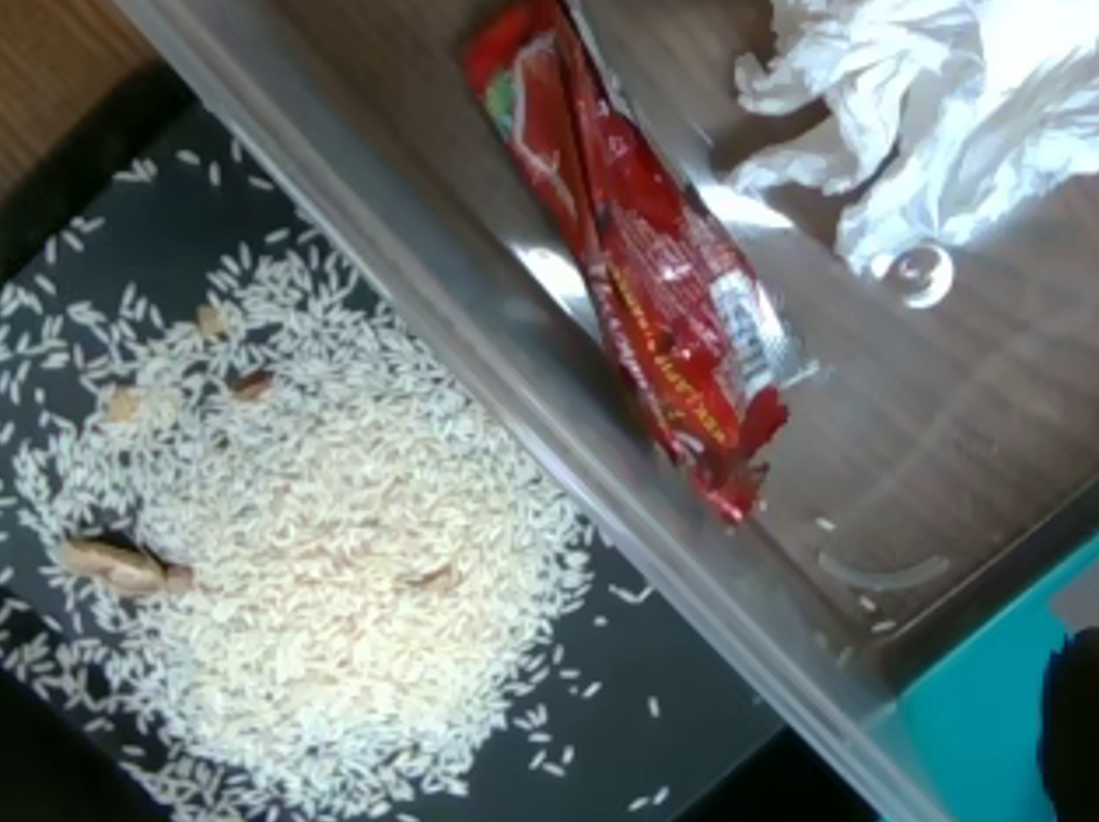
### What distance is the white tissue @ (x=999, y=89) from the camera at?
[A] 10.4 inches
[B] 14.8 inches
[A] 10.4 inches

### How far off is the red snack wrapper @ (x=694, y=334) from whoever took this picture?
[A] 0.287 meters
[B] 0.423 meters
[A] 0.287 meters

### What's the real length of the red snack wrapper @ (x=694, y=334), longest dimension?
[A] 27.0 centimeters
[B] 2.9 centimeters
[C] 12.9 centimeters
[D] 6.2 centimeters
[C] 12.9 centimeters

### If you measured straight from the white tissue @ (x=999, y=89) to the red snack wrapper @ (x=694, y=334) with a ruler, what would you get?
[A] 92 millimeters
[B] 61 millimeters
[A] 92 millimeters

